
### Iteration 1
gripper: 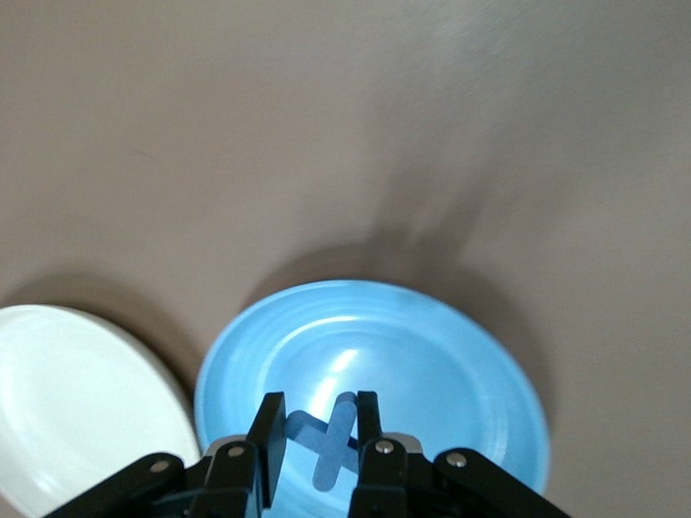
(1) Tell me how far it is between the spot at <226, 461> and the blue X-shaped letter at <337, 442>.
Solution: Just about 4.2 cm.
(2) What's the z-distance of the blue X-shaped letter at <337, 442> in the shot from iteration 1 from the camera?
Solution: Roughly 14.1 cm.
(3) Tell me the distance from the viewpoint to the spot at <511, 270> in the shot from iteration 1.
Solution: Close to 21.9 cm.

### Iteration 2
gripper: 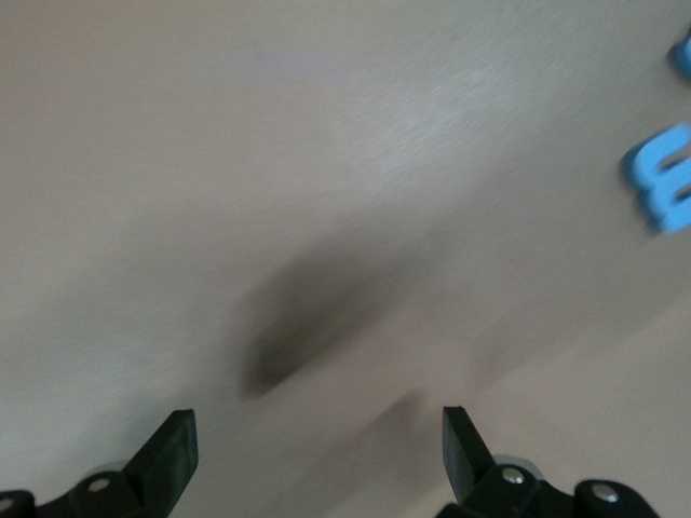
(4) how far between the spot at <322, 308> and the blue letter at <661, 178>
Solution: That's roughly 14.8 cm.
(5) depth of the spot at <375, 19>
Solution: The depth is 16.4 cm.
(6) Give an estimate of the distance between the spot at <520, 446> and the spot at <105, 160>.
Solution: Close to 21.5 cm.

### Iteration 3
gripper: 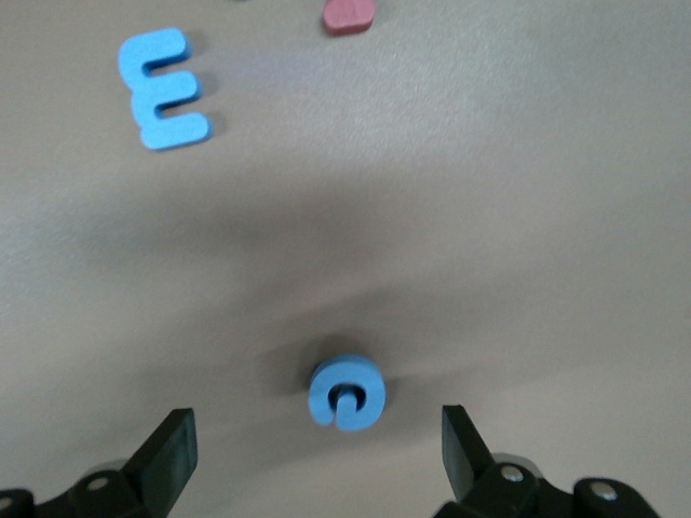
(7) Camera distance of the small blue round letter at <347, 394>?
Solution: I'd say 17.1 cm.
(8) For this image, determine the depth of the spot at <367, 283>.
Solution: 16.7 cm or so.
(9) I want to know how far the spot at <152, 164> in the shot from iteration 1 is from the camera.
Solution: I'd say 24.4 cm.

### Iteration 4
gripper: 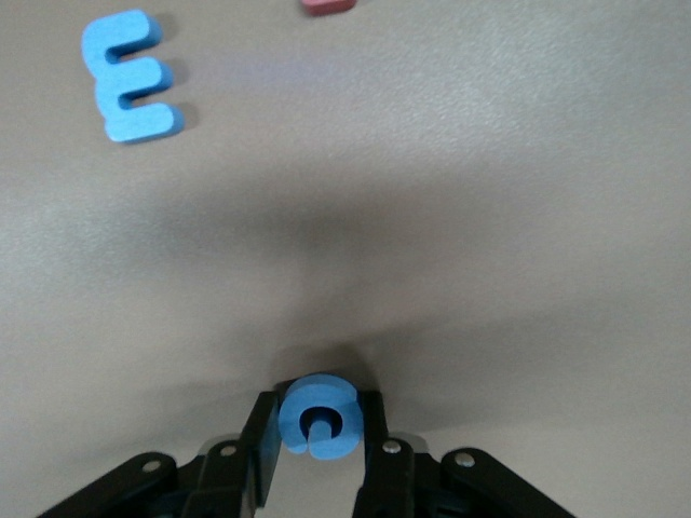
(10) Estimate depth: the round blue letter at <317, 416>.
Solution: Close to 15.5 cm.
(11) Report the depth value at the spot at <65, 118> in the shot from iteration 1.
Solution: Approximately 24.7 cm.

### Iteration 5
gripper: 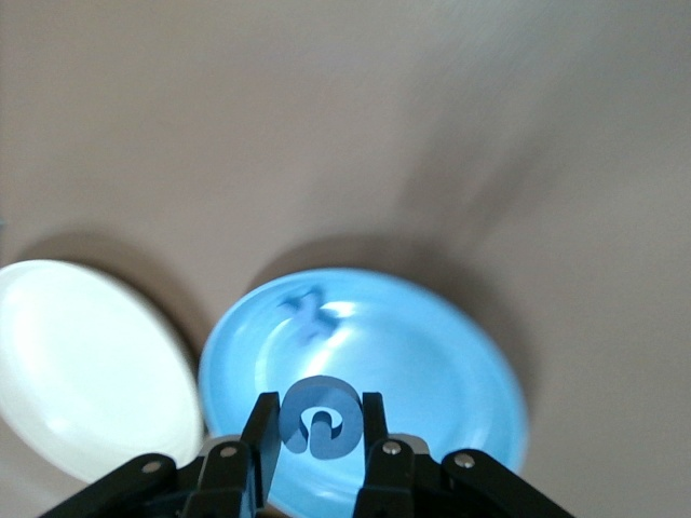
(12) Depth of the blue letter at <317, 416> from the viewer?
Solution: Somewhere near 15.5 cm.

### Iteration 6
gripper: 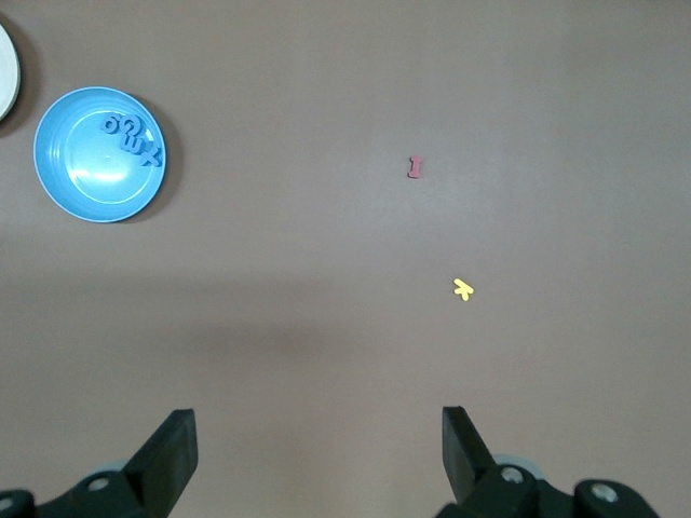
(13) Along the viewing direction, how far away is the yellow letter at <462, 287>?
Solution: I'd say 65.1 cm.
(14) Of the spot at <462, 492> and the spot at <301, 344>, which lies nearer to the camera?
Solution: The spot at <462, 492> is closest.
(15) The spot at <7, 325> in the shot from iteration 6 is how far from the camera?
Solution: Around 66.7 cm.
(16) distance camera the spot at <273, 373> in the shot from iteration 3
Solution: Around 17.5 cm.
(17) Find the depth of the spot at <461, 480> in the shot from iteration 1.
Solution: I'd estimate 10.1 cm.
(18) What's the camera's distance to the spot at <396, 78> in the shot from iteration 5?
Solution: That's 20.9 cm.
